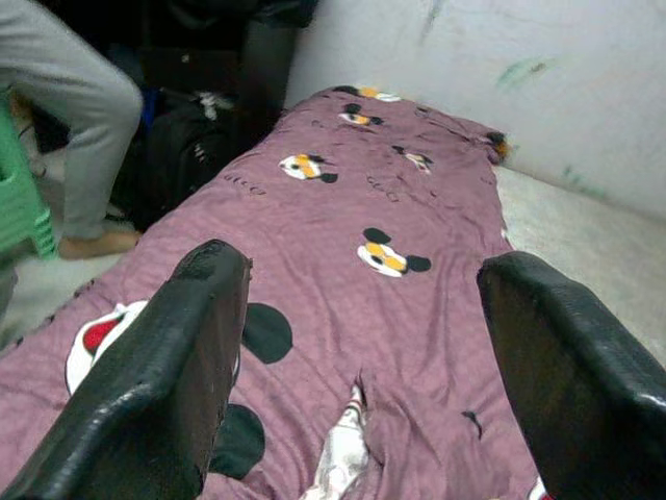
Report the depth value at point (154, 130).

104.1 centimeters.

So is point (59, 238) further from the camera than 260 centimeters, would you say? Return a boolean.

False

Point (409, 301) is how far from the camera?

65.1 centimeters.

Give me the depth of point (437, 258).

76.9 centimeters.

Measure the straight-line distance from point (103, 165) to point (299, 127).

46.7 centimeters.

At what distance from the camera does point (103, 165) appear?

95.5 centimeters.

